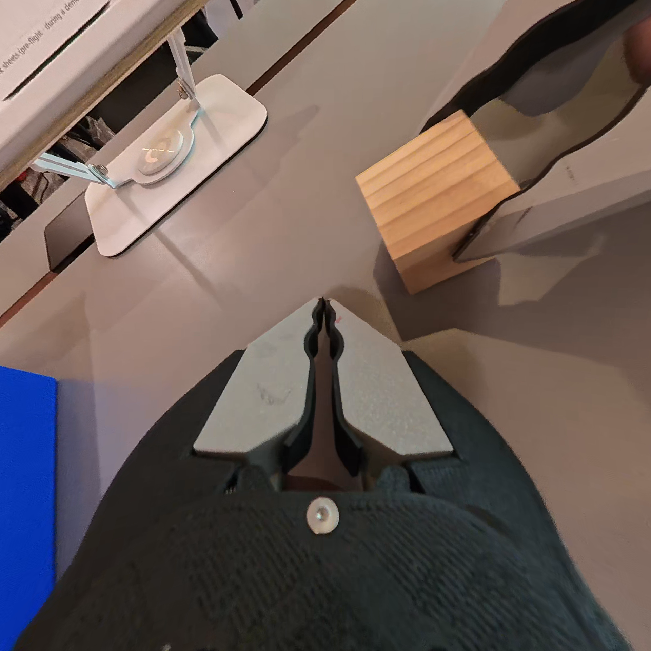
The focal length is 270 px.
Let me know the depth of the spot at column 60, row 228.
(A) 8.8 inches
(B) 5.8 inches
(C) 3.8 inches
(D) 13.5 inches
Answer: (D) 13.5 inches
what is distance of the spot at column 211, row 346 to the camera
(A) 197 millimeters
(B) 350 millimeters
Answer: (A) 197 millimeters
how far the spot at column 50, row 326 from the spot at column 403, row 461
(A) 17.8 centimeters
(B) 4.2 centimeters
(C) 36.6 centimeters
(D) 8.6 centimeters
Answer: (C) 36.6 centimeters
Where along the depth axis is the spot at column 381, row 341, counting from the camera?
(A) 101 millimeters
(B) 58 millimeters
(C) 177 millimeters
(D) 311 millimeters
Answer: (A) 101 millimeters
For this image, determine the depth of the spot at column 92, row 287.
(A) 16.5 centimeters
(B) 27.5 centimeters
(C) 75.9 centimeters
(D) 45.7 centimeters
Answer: (B) 27.5 centimeters
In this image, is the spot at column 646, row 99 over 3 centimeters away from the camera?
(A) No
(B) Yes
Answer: (B) Yes
